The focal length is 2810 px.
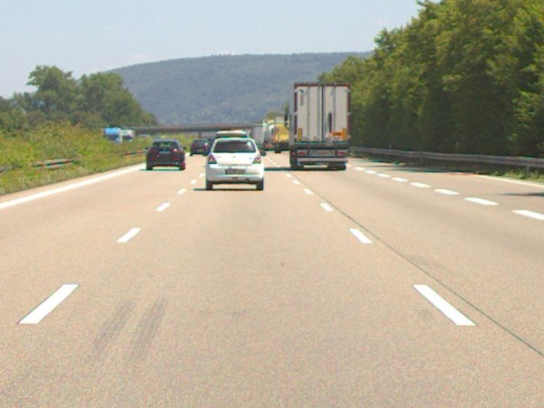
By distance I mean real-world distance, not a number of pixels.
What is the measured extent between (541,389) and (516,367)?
1520 millimetres

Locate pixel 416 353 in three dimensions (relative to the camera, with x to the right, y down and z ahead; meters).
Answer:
(1.02, 1.05, 19.80)

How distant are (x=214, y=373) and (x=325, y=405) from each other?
207cm

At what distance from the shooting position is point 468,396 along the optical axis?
1665 centimetres

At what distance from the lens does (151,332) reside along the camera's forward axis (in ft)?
71.7

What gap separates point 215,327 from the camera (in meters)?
22.3

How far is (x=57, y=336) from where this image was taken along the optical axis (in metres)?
21.0

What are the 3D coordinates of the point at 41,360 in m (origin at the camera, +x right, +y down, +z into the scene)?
(-1.57, 1.05, 19.08)

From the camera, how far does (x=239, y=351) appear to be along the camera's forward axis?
1994 centimetres

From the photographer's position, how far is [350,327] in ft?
73.7

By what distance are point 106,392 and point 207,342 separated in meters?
4.10

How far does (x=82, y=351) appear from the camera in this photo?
65.1 feet

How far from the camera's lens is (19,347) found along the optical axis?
19935 millimetres

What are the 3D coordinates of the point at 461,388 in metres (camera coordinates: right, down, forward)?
(1.15, 1.11, 17.04)

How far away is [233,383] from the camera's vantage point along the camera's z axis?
17432 millimetres
